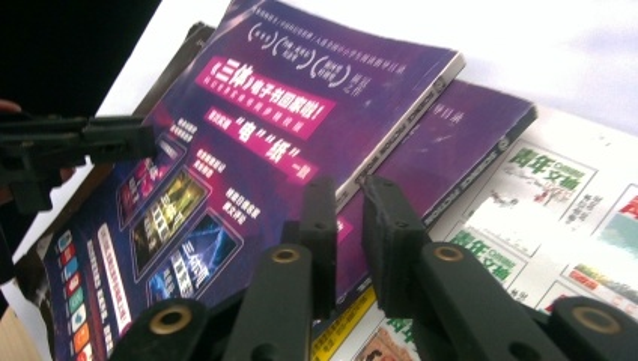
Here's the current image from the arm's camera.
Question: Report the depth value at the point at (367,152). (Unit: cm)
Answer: 13.3 cm.

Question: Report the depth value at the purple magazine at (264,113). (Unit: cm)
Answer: 18.0 cm.

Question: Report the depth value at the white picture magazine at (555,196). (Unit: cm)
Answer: 10.8 cm.

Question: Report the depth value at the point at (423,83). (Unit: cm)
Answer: 13.2 cm.

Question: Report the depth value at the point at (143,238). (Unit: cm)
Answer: 19.8 cm.

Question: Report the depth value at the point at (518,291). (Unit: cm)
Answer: 10.3 cm.

